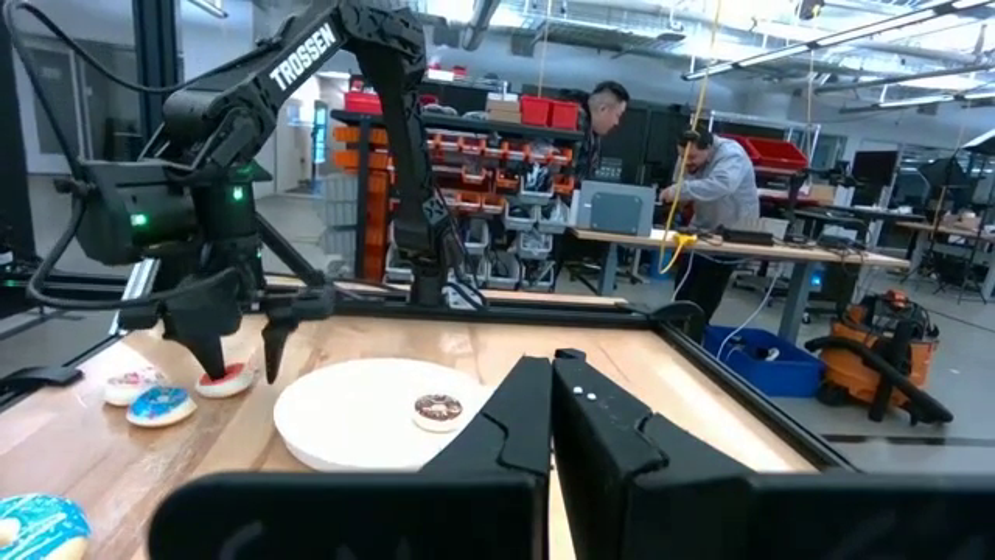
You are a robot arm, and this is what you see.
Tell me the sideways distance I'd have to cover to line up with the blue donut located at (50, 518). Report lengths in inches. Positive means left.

+10

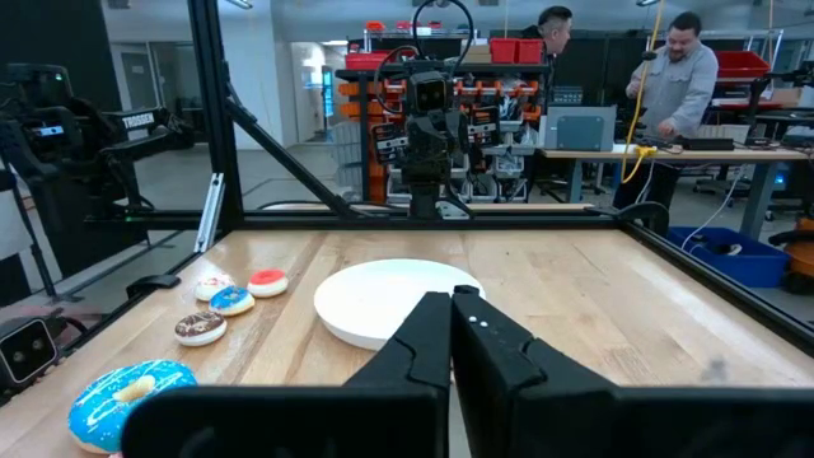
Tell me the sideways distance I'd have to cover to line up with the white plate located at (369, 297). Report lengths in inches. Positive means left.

+2

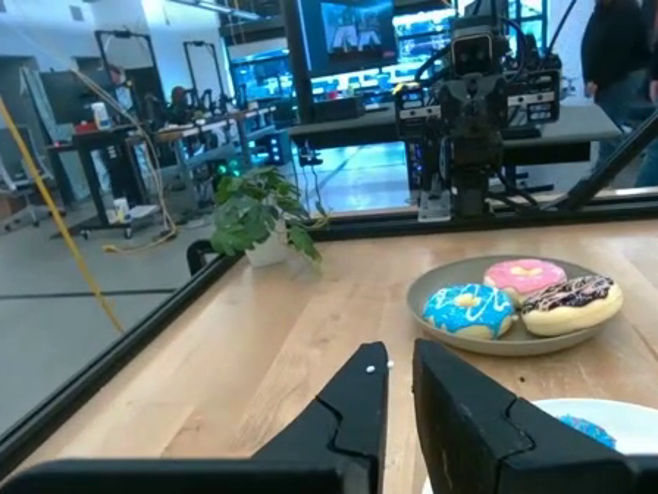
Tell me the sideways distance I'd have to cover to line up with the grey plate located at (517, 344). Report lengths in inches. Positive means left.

-5

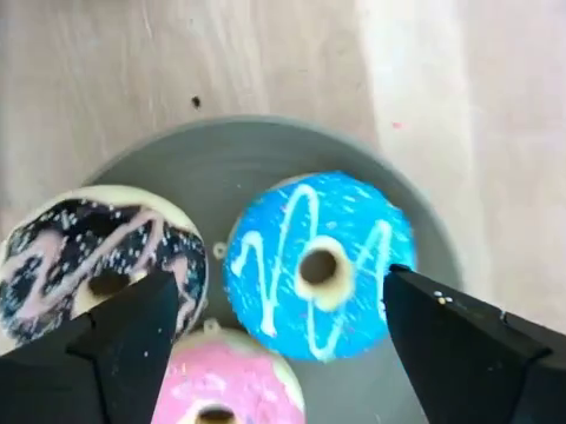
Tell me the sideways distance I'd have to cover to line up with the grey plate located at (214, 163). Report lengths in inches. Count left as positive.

+1

